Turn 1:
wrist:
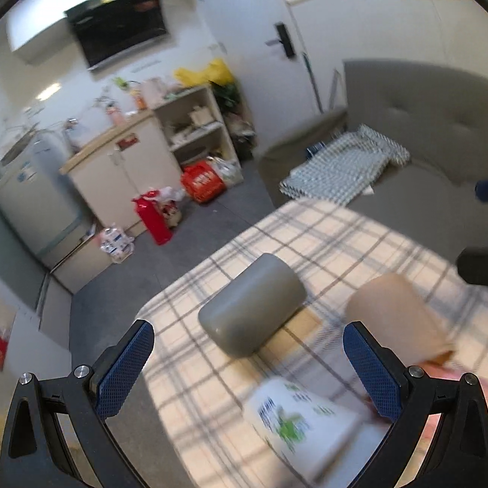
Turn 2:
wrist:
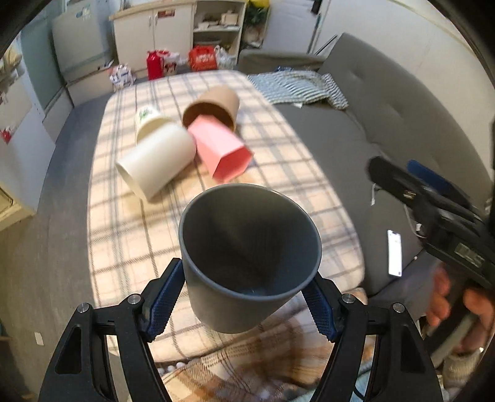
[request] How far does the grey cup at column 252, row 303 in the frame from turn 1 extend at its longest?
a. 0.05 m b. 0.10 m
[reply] b. 0.10 m
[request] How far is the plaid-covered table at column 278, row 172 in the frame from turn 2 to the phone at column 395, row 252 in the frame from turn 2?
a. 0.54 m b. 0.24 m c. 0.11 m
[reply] a. 0.54 m
